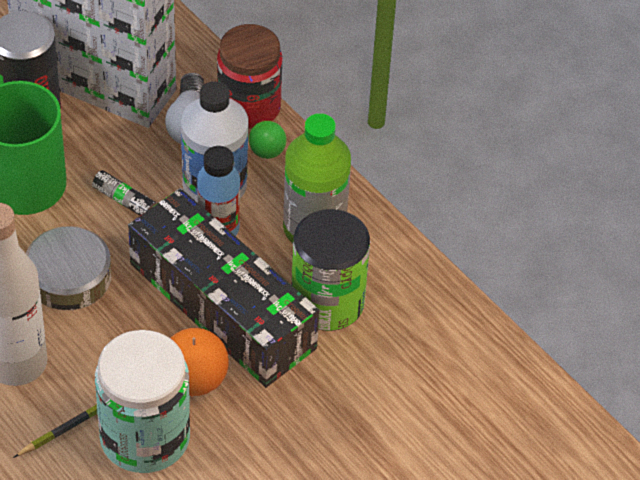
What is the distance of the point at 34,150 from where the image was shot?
2.159m

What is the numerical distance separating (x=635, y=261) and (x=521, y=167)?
24.3cm

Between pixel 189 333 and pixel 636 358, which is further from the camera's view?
pixel 636 358

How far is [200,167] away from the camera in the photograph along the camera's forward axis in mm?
2200

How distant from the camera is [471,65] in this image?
3542mm

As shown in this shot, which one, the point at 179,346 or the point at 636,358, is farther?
the point at 636,358

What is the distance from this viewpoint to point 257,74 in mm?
2244

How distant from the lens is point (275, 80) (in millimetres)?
2266

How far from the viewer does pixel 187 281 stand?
2.116m

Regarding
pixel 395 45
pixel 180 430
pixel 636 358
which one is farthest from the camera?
pixel 395 45

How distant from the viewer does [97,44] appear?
2242 millimetres

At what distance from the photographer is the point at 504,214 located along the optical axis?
11.024 feet

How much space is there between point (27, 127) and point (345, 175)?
13.73 inches

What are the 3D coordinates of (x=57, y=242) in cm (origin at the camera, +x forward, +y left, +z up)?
(217.2, 26.2, -0.2)

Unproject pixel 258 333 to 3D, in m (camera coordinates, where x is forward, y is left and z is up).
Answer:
(2.074, 0.059, -0.089)

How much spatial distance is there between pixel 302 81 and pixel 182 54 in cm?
114.1

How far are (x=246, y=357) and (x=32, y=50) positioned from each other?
1.278ft
